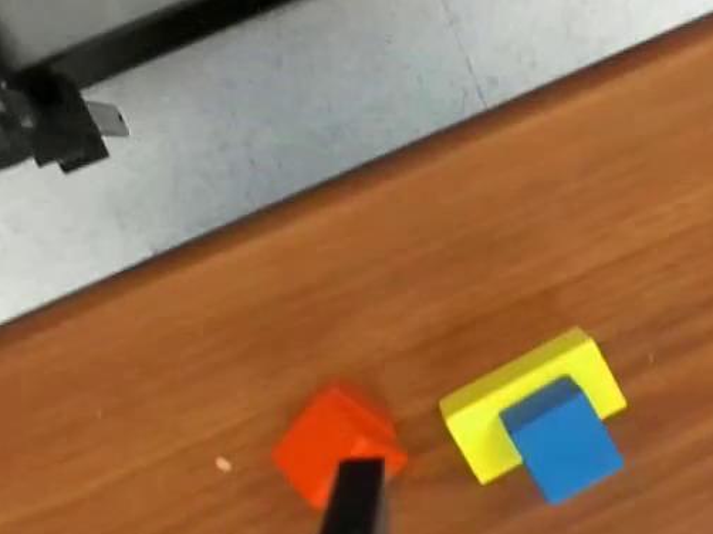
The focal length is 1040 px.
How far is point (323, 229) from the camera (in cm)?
38.3
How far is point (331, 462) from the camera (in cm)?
35.8
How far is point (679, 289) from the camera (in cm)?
40.2
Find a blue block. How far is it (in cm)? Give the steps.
Pixel: (558, 435)
Opposite edges: (535, 393), (587, 486)
Apparent size = √((587 - 535)² + (486 - 393)²) = 107 px
True size ≈ 3.7 cm
Distance from the camera = focal length · true size / apparent size = 1040 · 3.7 / 107 = 36.0 cm
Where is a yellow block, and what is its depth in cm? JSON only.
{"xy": [564, 357], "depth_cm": 37.5}
